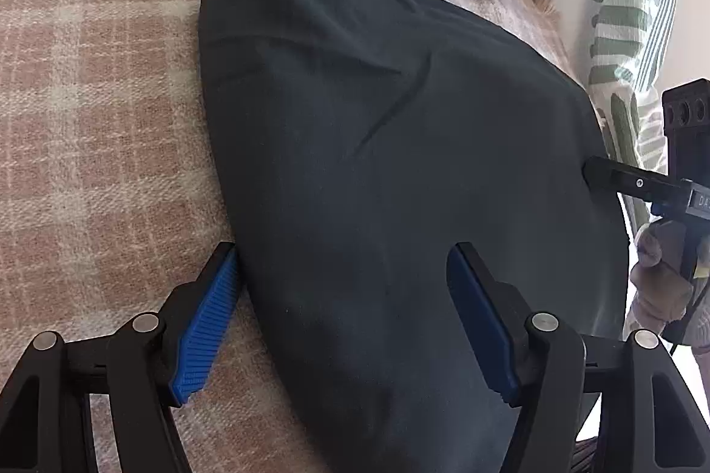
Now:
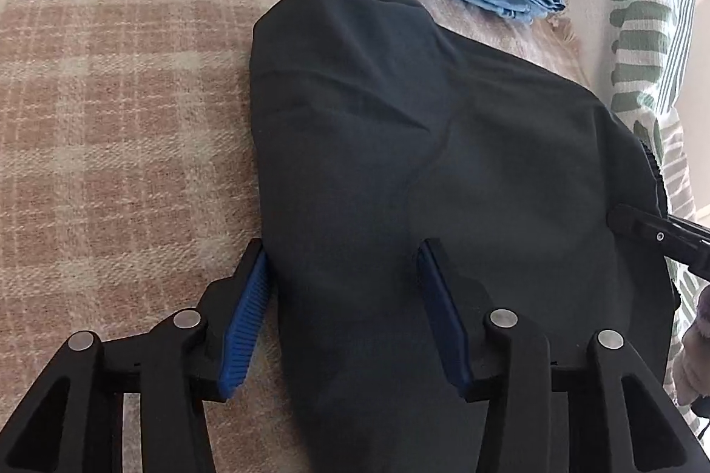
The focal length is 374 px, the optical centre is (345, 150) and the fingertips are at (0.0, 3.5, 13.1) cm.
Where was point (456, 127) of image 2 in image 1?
[416, 80]
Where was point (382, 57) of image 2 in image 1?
[338, 14]
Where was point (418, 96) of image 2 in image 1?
[376, 51]
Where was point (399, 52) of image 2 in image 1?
[357, 9]
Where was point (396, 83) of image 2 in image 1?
[354, 39]
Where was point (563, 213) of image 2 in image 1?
[532, 163]
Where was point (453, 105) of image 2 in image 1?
[413, 60]
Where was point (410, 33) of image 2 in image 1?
out of view
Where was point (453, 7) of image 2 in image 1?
out of view
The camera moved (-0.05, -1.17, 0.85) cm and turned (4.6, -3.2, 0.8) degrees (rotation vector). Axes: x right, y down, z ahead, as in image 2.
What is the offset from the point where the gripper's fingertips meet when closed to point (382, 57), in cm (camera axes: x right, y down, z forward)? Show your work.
In image 1: (338, 14)
Lens distortion: too large to triangulate
Depth ≈ 15.5 cm
Right of the camera = (x - centre x) * depth / focal length = (382 - 345) * 15.5 / 374 = 1.5 cm
Down from the camera = (y - centre y) * depth / focal length = (57 - 150) * 15.5 / 374 = -3.9 cm
From the fingertips = (right, down, depth) - fingertips = (1.5, -3.9, 15.5) - (0.0, 3.5, 13.1) = (1.5, -7.4, 2.4) cm
Between the fingers? no
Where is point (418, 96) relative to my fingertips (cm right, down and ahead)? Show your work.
In image 1: (376, 51)
Lens distortion: too large to triangulate
Depth ≈ 15.7 cm
Right of the camera = (x - centre x) * depth / focal length = (418 - 345) * 15.7 / 374 = 3.1 cm
Down from the camera = (y - centre y) * depth / focal length = (96 - 150) * 15.7 / 374 = -2.3 cm
From the fingertips = (right, down, depth) - fingertips = (3.1, -2.3, 15.7) - (0.0, 3.5, 13.1) = (3.1, -5.8, 2.6) cm
Between the fingers? no
